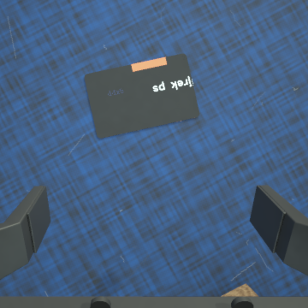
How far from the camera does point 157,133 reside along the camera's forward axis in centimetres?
21.0

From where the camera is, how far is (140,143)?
208 millimetres

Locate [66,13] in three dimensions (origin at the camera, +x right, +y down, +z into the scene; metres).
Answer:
(-0.072, -0.116, 0.203)

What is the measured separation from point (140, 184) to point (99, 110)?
0.07 m

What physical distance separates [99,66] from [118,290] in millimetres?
183

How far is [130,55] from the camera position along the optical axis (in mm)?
209

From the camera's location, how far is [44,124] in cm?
19.8

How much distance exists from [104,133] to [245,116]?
11.7 centimetres

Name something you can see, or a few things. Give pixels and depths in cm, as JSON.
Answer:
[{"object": "card", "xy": [141, 95], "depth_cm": 20.8}]

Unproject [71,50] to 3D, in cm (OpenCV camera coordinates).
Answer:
(-6.8, -8.5, 20.2)

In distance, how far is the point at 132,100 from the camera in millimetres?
207

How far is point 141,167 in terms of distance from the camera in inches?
8.18

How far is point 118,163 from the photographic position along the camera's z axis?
205 millimetres

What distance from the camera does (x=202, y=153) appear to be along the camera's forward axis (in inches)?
8.45

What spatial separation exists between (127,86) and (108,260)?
14.2 cm
